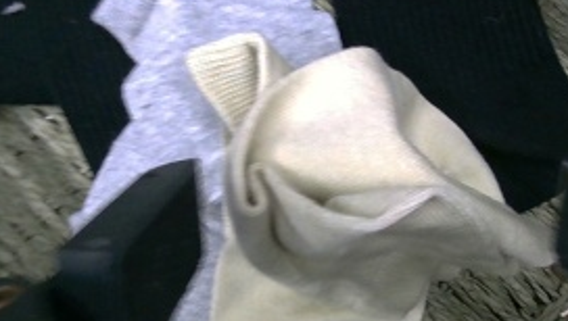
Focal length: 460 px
* **camera-nearest of pixel (537,203) and the cream sock located at (356,209):** the cream sock located at (356,209)
* **depth of pixel (136,211):** 8 centimetres
* **range to pixel (166,138):** 15 centimetres
* **pixel (289,288) / the cream sock located at (356,209) distance:** 7 centimetres
* **sensor-to-pixel (447,113) distance:** 16 centimetres
* **depth excess of pixel (69,230) over pixel (360,121):** 8 centimetres
* **pixel (289,288) distance to camera:** 15 centimetres
* **real distance pixel (447,113) to pixel (537,203):** 5 centimetres
